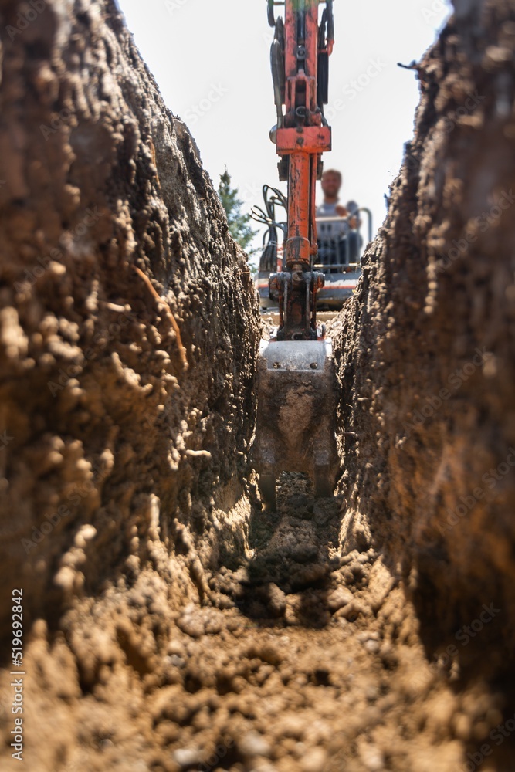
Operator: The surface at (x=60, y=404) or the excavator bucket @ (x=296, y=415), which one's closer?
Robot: Should be the surface at (x=60, y=404).
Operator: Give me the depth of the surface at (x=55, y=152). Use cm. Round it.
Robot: 87 cm from the camera.
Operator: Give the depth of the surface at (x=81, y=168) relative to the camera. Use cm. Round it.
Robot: Approximately 94 cm.
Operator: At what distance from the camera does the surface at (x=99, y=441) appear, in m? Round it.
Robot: Approximately 0.97 m.
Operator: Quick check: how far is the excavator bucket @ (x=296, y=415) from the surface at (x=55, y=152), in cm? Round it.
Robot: I'd say 132 cm.
